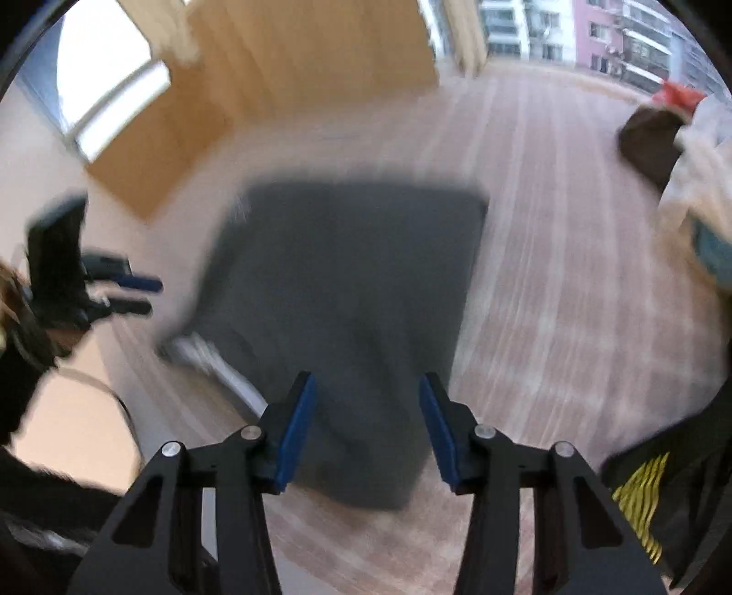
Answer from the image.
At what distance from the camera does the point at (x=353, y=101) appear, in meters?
0.42 m
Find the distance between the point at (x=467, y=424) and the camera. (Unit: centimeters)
8 cm
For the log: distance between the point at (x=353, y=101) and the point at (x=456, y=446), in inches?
21 in
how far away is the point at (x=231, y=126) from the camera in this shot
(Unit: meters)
0.55 m
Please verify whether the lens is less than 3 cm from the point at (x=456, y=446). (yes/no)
no
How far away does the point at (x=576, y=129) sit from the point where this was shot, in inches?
10 in
